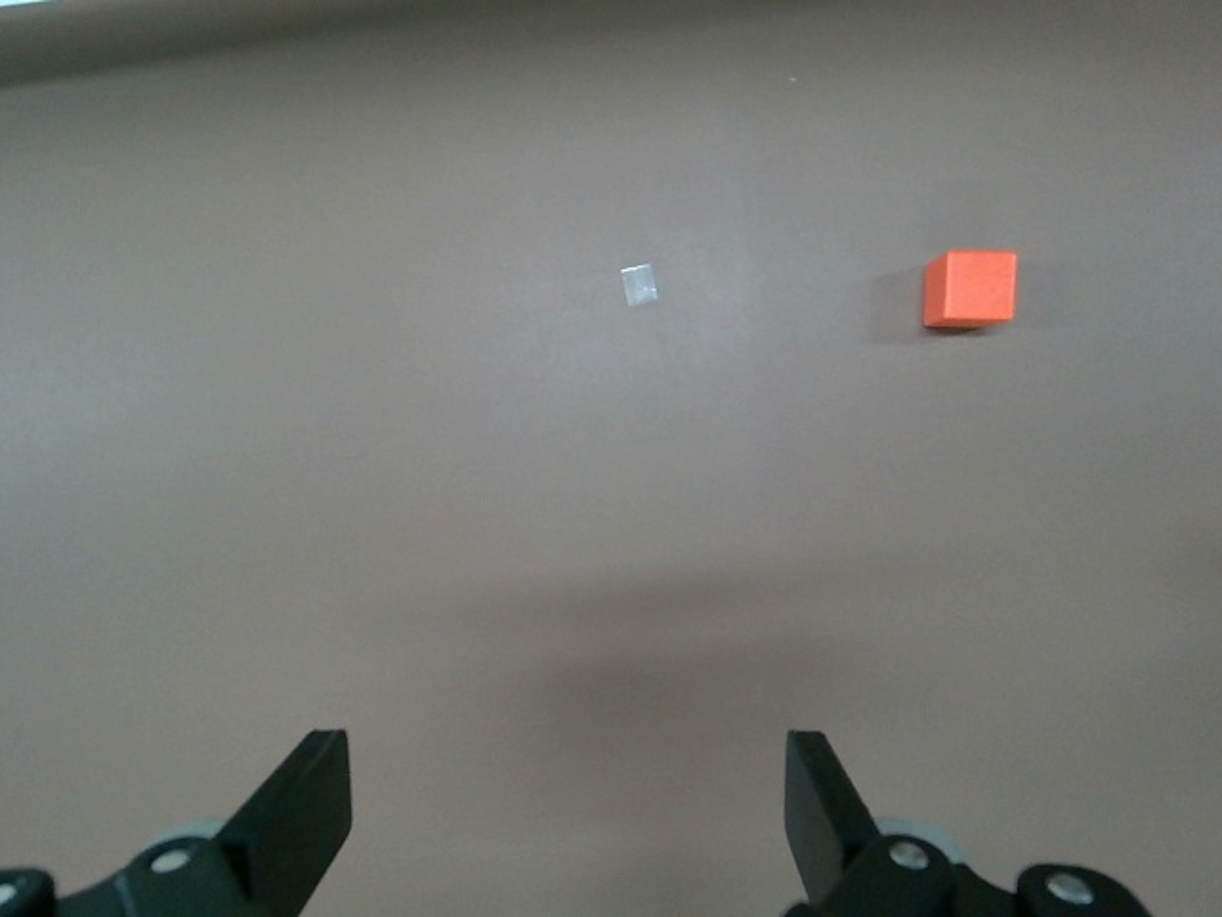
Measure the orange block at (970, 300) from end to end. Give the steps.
Physical size ~ 5.4 cm
Edge pixels: (970, 251), (970, 327)
Size in pixels = 327 - 251 = 76 px
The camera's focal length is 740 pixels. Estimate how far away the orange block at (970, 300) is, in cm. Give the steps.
Distance = focal length * physical size / size in pixels = 740 * 5.4 / 76 = 52.6 cm
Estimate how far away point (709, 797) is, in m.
0.620
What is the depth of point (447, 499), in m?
0.614
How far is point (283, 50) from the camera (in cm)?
59.2
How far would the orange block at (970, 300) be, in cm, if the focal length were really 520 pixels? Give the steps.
Distance = focal length * physical size / size in pixels = 520 * 5.4 / 76 = 36.9 cm
